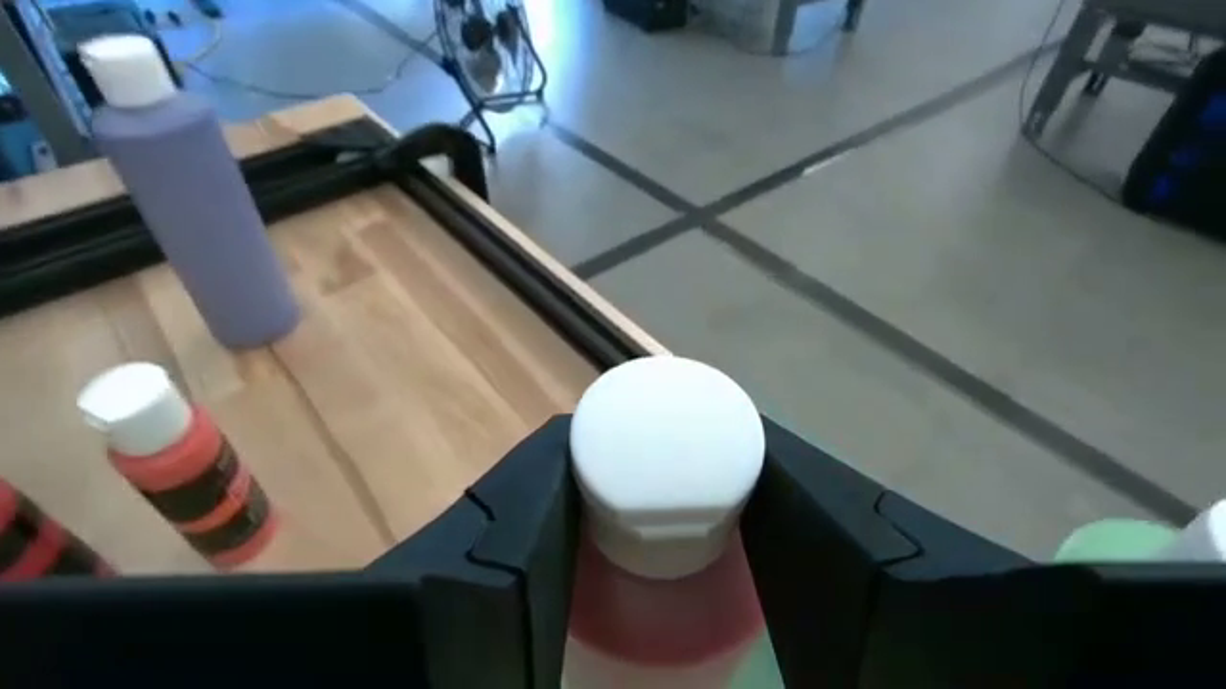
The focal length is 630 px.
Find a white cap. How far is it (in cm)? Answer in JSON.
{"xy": [665, 423], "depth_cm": 8.8}
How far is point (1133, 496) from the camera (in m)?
1.27
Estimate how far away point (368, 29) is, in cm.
306.1
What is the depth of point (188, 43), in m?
2.94
